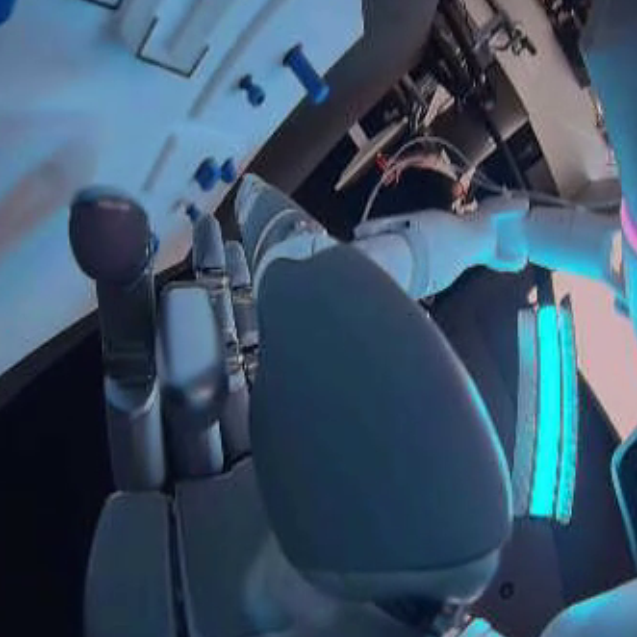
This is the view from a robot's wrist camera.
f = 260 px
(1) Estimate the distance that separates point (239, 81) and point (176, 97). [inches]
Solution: Approximately 2.2 in.
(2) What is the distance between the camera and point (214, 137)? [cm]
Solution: 20.2 cm from the camera.
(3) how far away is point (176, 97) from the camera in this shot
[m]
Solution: About 0.129 m from the camera.
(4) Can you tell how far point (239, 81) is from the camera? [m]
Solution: 0.162 m from the camera.
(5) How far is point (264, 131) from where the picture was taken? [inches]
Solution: It's roughly 11.0 in from the lens.
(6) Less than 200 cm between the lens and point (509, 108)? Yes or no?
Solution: yes
